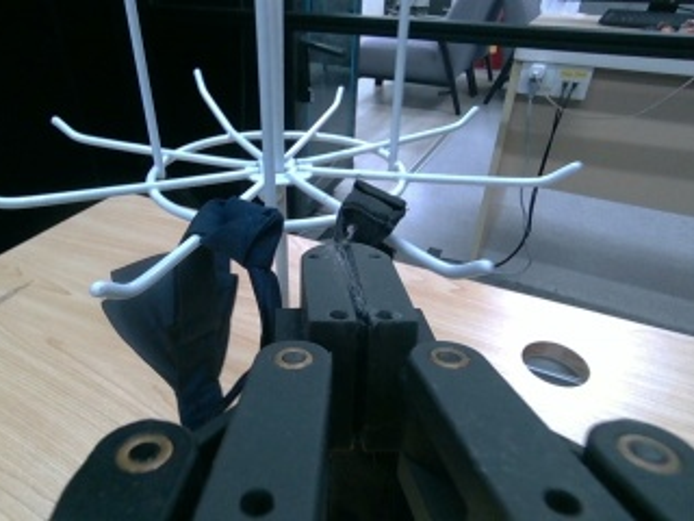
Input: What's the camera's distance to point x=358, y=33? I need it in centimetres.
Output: 103.1
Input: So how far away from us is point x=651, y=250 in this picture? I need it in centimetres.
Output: 182.4
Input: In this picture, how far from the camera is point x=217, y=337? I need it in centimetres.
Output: 17.1
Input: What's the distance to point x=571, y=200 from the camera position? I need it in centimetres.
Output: 214.8
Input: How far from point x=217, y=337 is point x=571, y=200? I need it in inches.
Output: 88.3
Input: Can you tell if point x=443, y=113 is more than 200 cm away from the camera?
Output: yes
